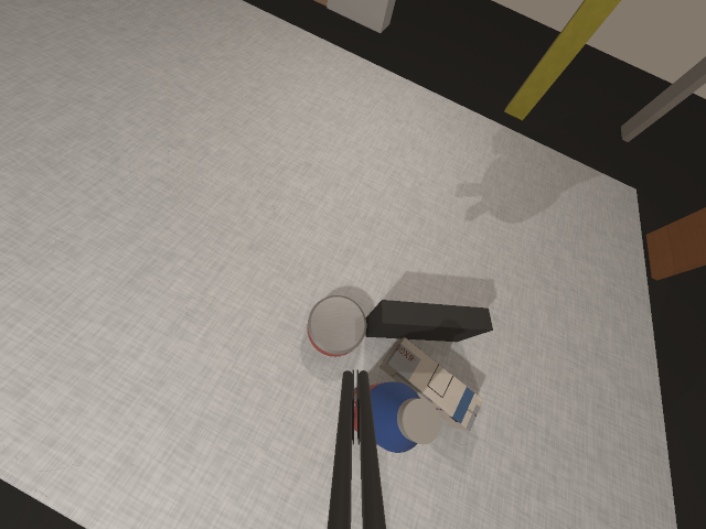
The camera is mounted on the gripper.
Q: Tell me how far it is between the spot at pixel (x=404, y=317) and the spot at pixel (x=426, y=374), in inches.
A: 3.5
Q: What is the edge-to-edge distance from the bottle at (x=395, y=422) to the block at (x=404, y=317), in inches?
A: 2.7
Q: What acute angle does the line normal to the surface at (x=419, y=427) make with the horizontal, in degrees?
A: 90
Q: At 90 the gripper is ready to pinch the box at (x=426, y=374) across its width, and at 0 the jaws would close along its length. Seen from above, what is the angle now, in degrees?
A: 37
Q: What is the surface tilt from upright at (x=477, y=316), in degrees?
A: 90
